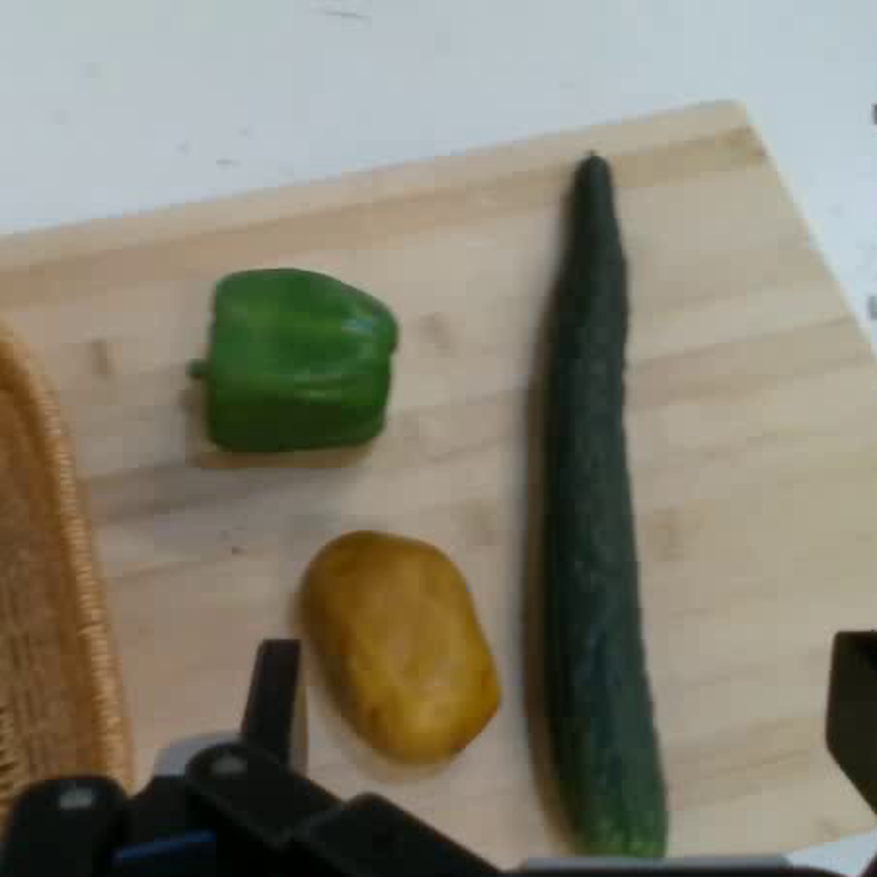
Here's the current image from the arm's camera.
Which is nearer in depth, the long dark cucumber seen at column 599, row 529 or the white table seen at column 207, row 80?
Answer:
It looks like the long dark cucumber is nearer.
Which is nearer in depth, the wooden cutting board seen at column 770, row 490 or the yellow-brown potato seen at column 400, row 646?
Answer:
It looks like the yellow-brown potato is nearer.
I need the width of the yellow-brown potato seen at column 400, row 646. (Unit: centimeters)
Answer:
Just about 6.3 cm.
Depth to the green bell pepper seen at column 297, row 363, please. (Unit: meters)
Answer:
It's roughly 0.464 m from the lens.
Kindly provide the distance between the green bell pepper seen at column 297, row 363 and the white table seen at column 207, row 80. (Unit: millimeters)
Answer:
Around 249 mm.
